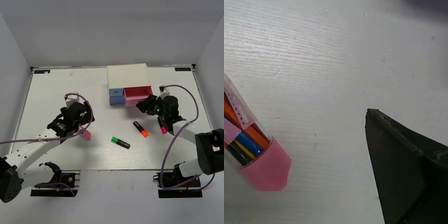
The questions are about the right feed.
Left or right of the claw is the pink cylinder seen at 231,126? Answer: left
What's the approach-axis offset to the pink cylinder seen at 231,126 from the fingertips? Answer: 0.034 m
